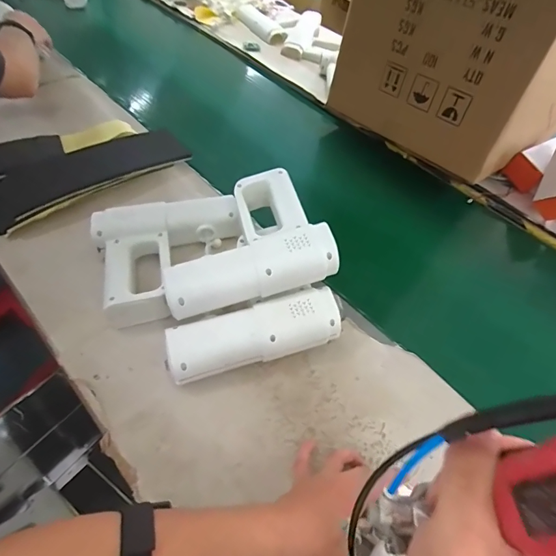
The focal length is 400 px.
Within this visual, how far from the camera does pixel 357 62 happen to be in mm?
780

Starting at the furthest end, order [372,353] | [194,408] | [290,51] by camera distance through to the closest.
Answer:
[290,51] > [372,353] > [194,408]

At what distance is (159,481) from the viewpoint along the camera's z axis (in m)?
0.400

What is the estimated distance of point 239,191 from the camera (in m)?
0.556

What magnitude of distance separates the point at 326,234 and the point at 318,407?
21.2cm

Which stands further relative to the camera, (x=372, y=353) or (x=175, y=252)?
(x=175, y=252)

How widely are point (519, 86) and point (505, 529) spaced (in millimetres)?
669

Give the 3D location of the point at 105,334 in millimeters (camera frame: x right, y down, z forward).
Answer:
(-220, 72, 504)

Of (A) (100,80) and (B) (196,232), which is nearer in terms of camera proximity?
(B) (196,232)

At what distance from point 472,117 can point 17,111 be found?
0.820 meters

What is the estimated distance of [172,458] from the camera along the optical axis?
418 millimetres

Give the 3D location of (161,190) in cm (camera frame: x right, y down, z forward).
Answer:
(-20.9, -15.7, 70.8)

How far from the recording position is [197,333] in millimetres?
447

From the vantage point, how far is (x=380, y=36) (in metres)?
0.726

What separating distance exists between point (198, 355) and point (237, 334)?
49 mm

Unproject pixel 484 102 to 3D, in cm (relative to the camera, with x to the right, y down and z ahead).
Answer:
(34.4, -29.2, 65.7)

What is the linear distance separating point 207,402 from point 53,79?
2.457ft

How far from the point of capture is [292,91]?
1082mm

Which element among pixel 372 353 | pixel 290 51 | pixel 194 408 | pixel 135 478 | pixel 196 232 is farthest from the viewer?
pixel 290 51

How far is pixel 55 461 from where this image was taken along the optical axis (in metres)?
1.039

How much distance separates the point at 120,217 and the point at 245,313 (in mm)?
244

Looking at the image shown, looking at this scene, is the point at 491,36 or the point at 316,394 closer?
the point at 316,394

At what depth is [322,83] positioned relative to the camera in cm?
105.2
